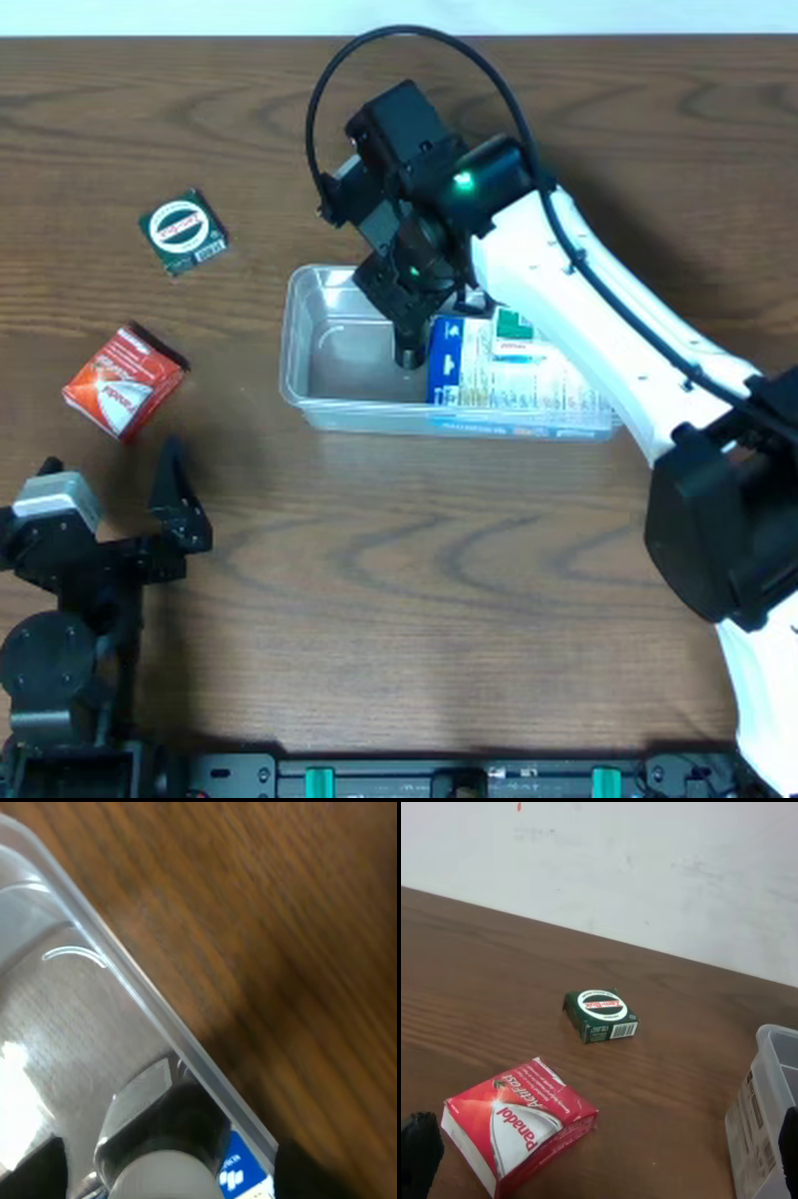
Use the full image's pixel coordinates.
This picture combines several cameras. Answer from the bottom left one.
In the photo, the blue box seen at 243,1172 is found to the right of the gripper.
